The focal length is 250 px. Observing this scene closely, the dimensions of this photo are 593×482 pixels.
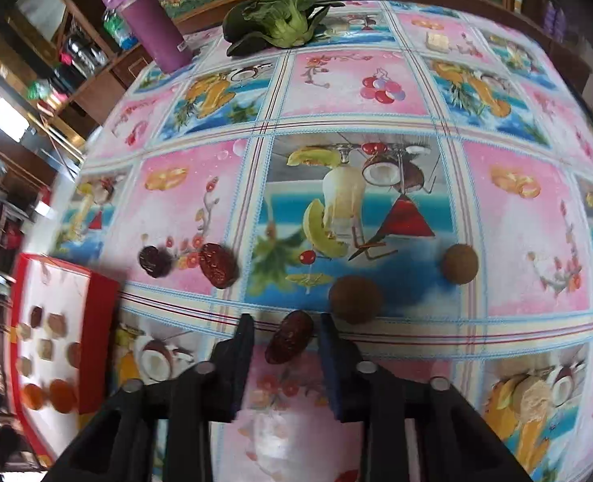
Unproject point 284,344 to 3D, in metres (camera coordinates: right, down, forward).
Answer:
(-0.006, 0.051, 0.115)

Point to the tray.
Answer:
[99,306]

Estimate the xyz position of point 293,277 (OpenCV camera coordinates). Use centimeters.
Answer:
(-0.2, 2.0, 13.9)

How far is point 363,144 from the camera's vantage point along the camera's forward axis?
16.2 cm

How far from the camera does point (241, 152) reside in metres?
0.183

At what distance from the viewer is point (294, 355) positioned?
11.5cm

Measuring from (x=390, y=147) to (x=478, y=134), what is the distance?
3.29 inches

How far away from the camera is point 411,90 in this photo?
0.574ft

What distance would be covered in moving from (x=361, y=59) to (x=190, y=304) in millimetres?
279

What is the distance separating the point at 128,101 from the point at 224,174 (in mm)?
312

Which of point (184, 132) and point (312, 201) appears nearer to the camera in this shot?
point (312, 201)

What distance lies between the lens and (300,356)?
121mm

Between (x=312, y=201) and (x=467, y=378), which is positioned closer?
(x=467, y=378)

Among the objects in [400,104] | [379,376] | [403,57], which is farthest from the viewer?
[403,57]

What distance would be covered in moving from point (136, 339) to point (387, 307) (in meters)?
0.170

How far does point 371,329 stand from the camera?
119 mm

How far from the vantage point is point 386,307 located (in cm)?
12.2

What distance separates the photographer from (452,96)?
0.543ft

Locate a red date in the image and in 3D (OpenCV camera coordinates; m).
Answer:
(290, 341), at (-0.002, 0.049, 0.114)
